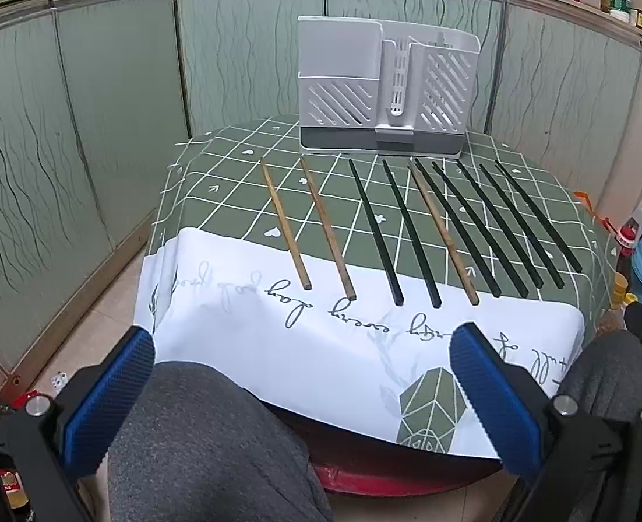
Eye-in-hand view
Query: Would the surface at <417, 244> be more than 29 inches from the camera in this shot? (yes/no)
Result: No.
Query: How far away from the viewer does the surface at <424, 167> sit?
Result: 18.0 inches.
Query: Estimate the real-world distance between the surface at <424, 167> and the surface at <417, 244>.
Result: 6.7 inches.
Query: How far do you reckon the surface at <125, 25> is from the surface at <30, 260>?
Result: 23.6 inches.
